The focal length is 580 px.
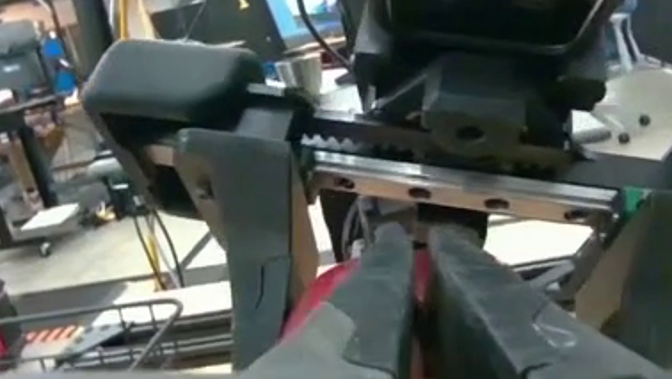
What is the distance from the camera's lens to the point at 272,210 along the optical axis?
5.09 inches

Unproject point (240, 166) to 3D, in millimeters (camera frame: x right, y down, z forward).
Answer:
(-21, -5, 128)

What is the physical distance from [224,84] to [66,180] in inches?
186.69

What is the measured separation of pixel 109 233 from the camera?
3.73 m

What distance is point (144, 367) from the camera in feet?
1.91

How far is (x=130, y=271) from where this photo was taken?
119.86 inches

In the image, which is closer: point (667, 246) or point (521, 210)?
point (667, 246)

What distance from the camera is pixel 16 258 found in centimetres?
367.8

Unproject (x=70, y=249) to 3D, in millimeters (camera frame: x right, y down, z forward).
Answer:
(-1620, 364, 3635)

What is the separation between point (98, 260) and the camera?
3303 millimetres

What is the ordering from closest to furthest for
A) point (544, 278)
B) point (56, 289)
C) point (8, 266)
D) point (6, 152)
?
point (544, 278) → point (56, 289) → point (8, 266) → point (6, 152)

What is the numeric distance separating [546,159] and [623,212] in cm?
2.2

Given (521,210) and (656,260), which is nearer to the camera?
(656,260)

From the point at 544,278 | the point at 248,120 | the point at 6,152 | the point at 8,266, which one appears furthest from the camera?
the point at 6,152

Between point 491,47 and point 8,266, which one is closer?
point 491,47

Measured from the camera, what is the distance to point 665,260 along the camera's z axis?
0.12 metres

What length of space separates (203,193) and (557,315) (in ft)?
0.29

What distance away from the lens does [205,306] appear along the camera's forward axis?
26.17 inches

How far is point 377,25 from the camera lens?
139 mm

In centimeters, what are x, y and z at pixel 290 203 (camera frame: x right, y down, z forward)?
(-1.0, 0.3, 12.9)

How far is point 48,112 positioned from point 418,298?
4.22 m

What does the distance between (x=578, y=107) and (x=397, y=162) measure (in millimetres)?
46

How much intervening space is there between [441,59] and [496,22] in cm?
1.6
